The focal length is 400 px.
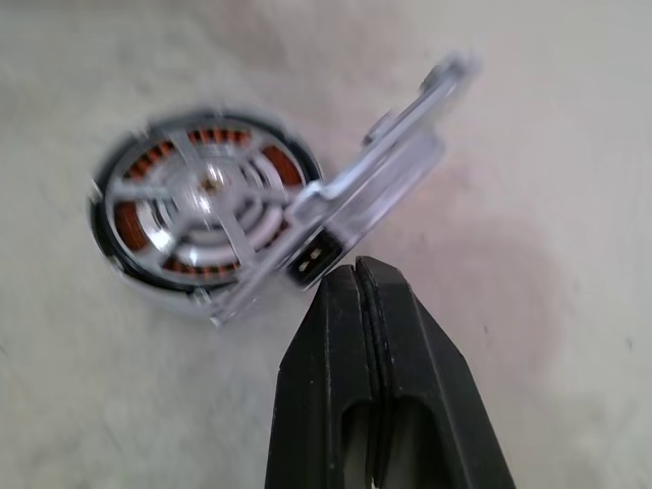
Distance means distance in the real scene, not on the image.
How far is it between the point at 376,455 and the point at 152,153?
0.516 feet

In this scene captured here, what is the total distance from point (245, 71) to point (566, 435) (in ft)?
0.832

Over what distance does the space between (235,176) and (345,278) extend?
10.8 cm

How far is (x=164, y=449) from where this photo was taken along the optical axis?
15.8 centimetres

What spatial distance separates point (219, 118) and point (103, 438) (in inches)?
5.57

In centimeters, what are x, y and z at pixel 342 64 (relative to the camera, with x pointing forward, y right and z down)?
(25.4, 1.3, -11.4)

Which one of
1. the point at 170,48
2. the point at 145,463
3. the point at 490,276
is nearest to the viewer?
the point at 145,463

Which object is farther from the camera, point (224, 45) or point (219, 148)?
point (224, 45)

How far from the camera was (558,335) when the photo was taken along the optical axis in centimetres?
18.7

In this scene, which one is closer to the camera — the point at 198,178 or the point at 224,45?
the point at 198,178

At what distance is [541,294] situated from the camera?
0.196 meters

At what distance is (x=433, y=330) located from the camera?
2.73 inches

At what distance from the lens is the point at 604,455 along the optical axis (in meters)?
0.167

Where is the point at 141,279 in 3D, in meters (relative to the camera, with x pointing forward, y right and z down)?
(0.157, -0.070, 0.014)

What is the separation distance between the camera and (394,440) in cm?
6.0

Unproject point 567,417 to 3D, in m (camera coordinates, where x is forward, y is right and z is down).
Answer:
(0.172, 0.106, 0.075)

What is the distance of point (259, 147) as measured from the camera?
18.1 cm

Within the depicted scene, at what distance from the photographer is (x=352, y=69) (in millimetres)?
253

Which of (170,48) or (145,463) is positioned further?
(170,48)

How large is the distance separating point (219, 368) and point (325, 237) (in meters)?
0.091

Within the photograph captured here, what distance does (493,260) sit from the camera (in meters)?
0.201

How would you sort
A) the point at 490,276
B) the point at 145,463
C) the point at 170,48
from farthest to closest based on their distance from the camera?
the point at 170,48, the point at 490,276, the point at 145,463
